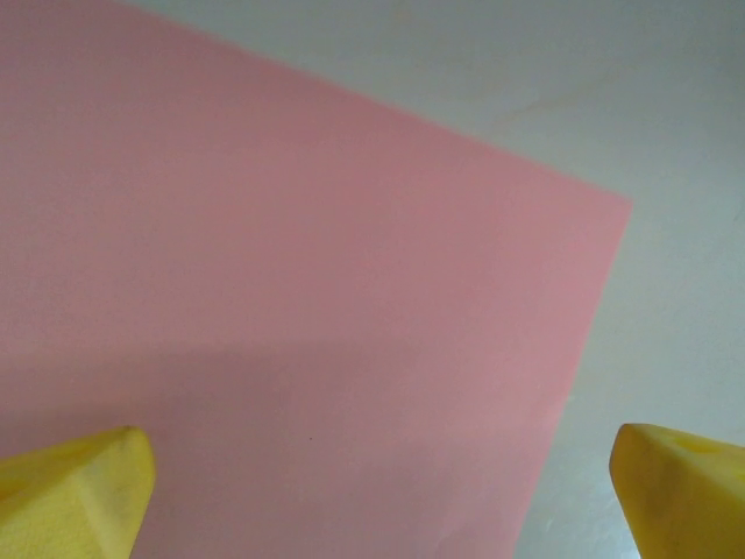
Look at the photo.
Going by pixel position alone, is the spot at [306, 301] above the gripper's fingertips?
Yes

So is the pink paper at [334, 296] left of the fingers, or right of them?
Left

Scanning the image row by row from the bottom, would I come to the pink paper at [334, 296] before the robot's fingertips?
No

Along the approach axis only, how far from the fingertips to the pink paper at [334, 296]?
30 mm

